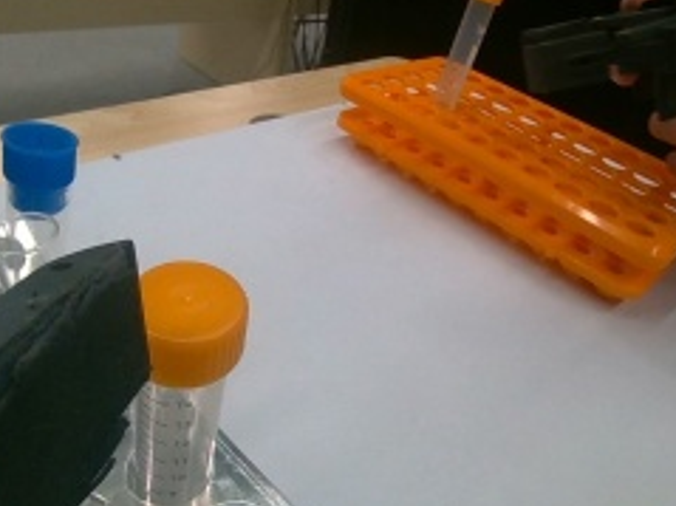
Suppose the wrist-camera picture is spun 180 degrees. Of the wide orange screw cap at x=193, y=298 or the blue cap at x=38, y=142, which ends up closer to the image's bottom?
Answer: The blue cap.
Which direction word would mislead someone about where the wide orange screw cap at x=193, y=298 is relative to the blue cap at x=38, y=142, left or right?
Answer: Left.
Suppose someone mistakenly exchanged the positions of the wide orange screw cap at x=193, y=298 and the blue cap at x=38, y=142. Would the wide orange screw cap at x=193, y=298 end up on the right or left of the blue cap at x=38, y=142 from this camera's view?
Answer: Left.
